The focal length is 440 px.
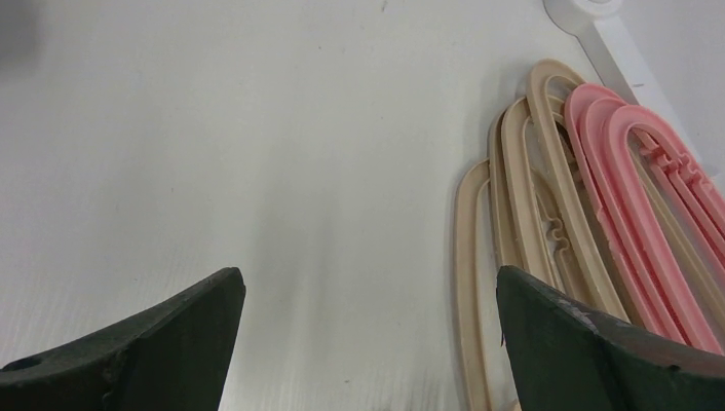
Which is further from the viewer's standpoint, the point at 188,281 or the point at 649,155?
the point at 649,155

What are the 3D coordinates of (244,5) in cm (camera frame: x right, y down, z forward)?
(-8.2, -13.9, 31.6)

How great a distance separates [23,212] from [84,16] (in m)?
0.130

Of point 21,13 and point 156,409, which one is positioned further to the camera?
point 21,13

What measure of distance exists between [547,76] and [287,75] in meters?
0.192

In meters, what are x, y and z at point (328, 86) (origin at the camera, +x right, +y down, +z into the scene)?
(-0.024, -0.082, 0.312)

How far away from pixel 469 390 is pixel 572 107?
21.4 centimetres

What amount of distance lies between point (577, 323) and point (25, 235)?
0.915 ft

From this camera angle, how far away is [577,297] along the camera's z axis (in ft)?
0.994

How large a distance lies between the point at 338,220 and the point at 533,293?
0.600 ft

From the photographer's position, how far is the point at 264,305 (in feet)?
0.866

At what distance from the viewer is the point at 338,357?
265 mm

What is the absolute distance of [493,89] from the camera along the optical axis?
341 millimetres

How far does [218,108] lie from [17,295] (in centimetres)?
15.3

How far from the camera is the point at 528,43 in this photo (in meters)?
0.361

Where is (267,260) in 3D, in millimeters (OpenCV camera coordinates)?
(-58, 34, 271)

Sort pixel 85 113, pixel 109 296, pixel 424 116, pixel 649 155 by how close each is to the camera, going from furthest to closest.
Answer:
pixel 649 155
pixel 424 116
pixel 85 113
pixel 109 296

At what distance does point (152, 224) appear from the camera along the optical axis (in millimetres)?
263

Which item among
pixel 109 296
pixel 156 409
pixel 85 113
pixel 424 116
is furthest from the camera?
pixel 424 116

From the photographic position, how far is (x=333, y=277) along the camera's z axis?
27.7 cm

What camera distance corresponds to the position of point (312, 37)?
320 mm

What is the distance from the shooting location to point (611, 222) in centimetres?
30.2

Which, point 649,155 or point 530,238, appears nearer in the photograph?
point 530,238
